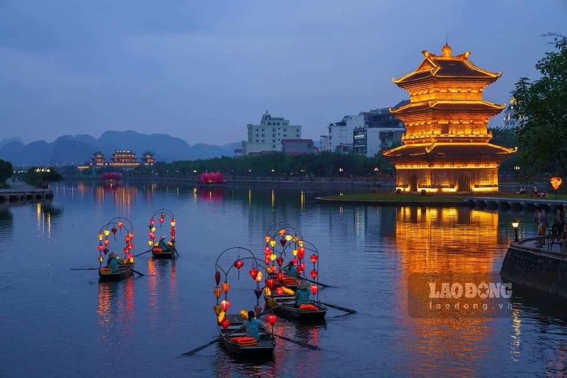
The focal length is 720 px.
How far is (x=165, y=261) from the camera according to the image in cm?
4662

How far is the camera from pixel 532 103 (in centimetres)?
3616

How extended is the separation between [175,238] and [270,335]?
118ft

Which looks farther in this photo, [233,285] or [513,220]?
[513,220]

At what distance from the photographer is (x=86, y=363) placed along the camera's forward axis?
2486 centimetres

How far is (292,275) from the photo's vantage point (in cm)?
3484

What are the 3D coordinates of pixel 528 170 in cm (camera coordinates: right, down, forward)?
(1374, -104, 4050)

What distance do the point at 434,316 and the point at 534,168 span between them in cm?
1174

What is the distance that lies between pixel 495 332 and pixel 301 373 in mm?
8625

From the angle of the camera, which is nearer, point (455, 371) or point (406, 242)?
point (455, 371)

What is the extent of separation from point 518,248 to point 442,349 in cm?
1302

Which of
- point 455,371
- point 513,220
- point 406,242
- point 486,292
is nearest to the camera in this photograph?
point 455,371

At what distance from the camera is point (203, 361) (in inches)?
974

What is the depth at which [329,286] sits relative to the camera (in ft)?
121

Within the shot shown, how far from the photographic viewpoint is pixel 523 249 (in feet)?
119

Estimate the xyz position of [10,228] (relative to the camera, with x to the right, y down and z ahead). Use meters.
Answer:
(-26.06, 3.78, 69.00)

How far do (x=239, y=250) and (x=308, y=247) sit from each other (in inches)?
213

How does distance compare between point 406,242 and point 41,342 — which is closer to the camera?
point 41,342

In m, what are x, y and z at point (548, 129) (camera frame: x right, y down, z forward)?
(13.11, -2.95, 35.81)

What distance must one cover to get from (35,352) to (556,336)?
1921cm

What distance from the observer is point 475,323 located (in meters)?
29.2

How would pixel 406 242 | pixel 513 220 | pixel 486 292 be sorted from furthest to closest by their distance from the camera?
pixel 513 220
pixel 406 242
pixel 486 292

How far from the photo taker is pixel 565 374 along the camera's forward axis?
23016 millimetres
